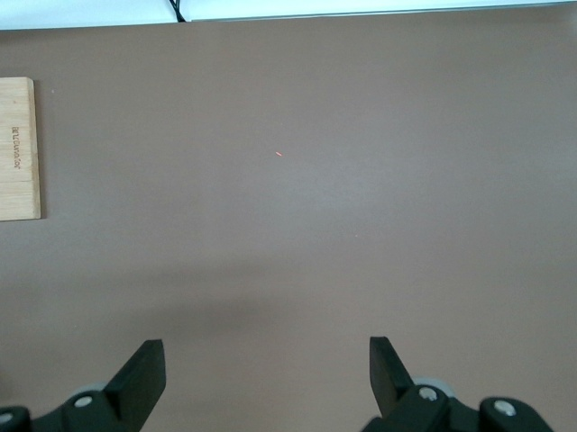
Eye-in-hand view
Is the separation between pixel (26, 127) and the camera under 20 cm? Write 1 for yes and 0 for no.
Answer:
0
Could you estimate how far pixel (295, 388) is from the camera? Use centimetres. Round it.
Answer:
About 60 cm
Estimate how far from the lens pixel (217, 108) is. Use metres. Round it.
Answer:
About 0.60 m
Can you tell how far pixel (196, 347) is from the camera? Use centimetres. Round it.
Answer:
About 60 cm
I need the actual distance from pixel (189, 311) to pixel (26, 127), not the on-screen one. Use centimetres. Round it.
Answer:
About 41 cm
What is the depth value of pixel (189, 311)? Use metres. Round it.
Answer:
About 0.60 m
